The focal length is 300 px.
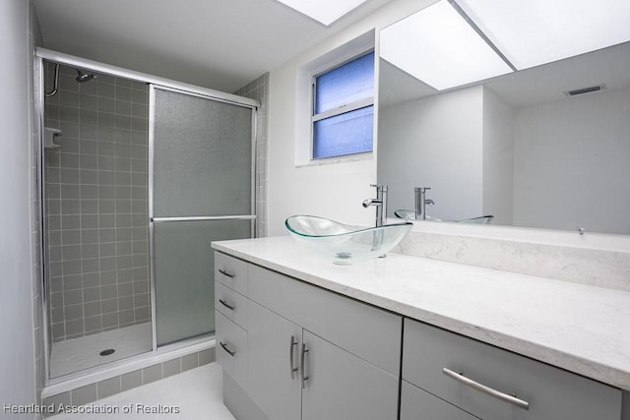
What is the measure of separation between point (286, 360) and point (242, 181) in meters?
1.57

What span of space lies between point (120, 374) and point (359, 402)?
169cm

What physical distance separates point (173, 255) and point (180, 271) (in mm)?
130

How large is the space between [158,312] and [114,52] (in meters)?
1.83

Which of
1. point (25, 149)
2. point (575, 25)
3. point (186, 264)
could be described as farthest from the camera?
point (186, 264)

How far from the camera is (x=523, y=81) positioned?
1.08m

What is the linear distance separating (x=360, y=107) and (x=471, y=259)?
3.74 ft

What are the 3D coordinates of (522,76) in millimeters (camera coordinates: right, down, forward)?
(754, -487, 1077)

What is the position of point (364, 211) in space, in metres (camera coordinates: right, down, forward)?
(0.28, 0.01, 1.64)

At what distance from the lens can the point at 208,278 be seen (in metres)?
2.20

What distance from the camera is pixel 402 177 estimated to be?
1466 millimetres

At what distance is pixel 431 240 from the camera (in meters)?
1.32

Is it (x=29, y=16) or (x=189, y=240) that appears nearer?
(x=29, y=16)

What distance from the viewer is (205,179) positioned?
217 cm

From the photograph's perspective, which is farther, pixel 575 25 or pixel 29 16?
pixel 29 16

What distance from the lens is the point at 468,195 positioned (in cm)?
123

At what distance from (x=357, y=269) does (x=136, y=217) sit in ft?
7.65

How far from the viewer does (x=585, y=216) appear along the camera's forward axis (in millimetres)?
952

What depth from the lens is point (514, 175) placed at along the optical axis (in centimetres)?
109

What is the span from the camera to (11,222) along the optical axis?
1.04 metres

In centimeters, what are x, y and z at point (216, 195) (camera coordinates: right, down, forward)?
(-75, -11, 223)

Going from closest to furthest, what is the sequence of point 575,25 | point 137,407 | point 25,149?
1. point 575,25
2. point 25,149
3. point 137,407
